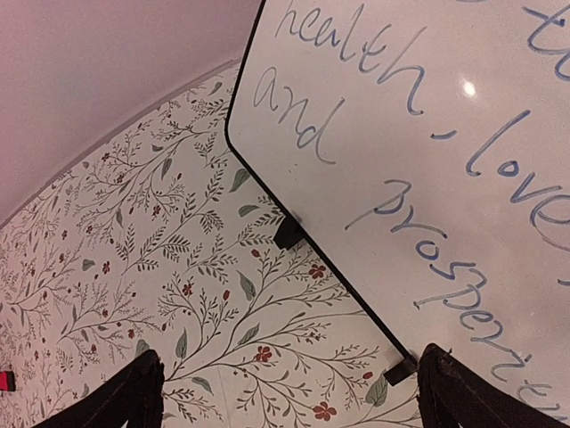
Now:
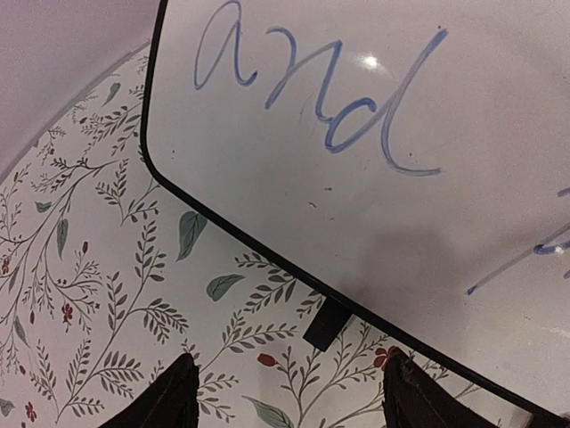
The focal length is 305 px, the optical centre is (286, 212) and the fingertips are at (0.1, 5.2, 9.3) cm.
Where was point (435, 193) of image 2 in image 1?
[333, 174]
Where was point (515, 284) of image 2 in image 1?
[366, 229]
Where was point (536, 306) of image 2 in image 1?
[377, 246]
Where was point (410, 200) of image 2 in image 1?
[323, 174]
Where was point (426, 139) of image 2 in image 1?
[331, 148]
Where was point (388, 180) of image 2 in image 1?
[316, 164]
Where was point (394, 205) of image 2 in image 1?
[318, 176]
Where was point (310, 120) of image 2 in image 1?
[293, 131]
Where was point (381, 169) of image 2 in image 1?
[315, 158]
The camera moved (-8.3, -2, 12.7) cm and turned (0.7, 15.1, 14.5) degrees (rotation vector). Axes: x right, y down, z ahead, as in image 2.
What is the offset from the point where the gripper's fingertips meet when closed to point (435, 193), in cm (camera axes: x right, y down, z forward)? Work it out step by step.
Match in image 1: (333, 174)
Lens distortion: noticeable, but triangulation still works here
Corrected for the turn = (333, 174) rotated by (-0.7, -15.1, -14.5) degrees = (242, 177)
Parallax in x = 242 - 435 = -193 px
Pixels from centre = 242 - 286 = -44 px
Depth = (focal length × move right - pixels from centre × move ahead) / parallax = (305 × (-8.3) - (-44) × 12.7) / (-193) = (-2531.5 - (-558.8)) / (-193) = -1972.7 / (-193) = 10.2 cm
Right of the camera ≈ 5.4 cm
Down from the camera ≈ -0.7 cm
From the fingertips = (right, down, depth) - fingertips = (5.4, -0.7, 10.2) - (0.1, 5.2, 9.3) = (5.3, -5.9, 0.9) cm
Is that point where the fingertips would close? no
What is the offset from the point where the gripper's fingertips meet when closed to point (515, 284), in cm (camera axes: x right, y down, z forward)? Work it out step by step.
Match in image 1: (366, 229)
Lens distortion: too large to triangulate
Depth ≈ 8.8 cm
Right of the camera ≈ 8.4 cm
Down from the camera ≈ 2.7 cm
From the fingertips = (right, down, depth) - fingertips = (8.4, 2.7, 8.8) - (0.1, 5.2, 9.3) = (8.3, -2.5, -0.5) cm
Is that point where the fingertips would close? no
